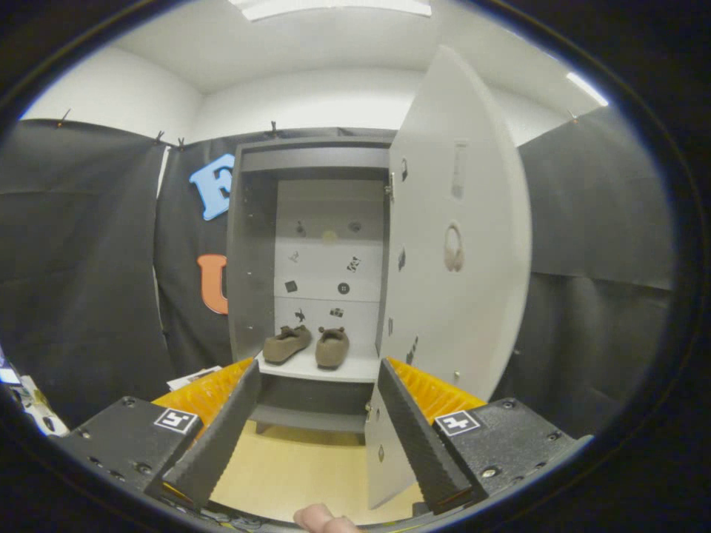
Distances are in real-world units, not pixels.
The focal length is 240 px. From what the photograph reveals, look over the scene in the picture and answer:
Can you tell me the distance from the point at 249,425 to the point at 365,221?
0.888m

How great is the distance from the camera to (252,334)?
0.579m

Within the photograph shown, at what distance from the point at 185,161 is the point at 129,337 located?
102.6cm

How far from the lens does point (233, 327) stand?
48.1 centimetres

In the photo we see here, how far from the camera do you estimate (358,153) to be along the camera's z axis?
1.751 feet

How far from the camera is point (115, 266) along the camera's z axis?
0.643 meters

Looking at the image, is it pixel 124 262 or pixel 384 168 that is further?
pixel 124 262

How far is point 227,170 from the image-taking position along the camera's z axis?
3.010 feet

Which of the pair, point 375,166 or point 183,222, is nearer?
point 375,166

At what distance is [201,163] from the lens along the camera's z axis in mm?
908

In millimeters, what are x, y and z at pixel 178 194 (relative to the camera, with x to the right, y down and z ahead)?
(-823, -416, 886)

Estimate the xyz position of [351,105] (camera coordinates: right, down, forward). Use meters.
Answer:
(0.022, -0.968, 1.004)

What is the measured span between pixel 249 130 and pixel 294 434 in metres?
1.559

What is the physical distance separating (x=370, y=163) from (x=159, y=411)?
0.608m

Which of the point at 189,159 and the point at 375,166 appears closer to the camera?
the point at 375,166

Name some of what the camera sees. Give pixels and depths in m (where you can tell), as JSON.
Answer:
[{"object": "grey cabinet", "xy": [249, 259], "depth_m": 0.568}, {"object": "back panel", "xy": [326, 259], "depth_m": 0.773}, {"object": "bottom white shelf", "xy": [356, 368], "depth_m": 0.591}, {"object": "pale wood floor", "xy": [297, 466]}]

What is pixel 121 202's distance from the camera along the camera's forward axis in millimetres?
644

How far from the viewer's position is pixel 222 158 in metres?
0.912
